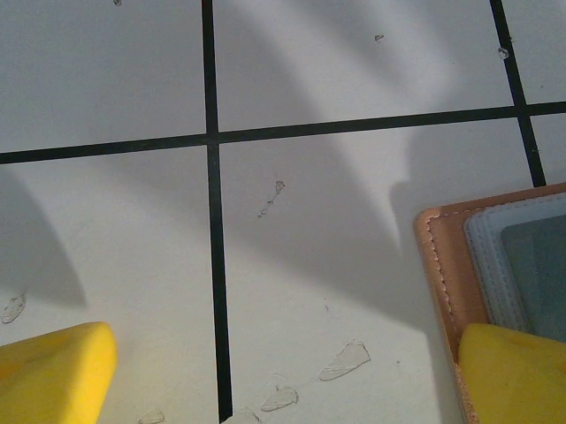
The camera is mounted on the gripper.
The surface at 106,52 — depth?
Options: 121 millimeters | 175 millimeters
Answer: 121 millimeters
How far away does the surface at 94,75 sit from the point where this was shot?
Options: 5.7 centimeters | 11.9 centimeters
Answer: 11.9 centimeters
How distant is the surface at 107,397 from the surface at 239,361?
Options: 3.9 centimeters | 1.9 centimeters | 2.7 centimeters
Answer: 3.9 centimeters
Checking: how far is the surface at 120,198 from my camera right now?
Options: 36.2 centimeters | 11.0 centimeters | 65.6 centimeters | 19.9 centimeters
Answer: 11.0 centimeters
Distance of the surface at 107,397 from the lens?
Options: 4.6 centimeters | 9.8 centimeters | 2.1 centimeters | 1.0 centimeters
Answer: 9.8 centimeters
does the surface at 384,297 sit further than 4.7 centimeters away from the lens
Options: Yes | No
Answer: Yes
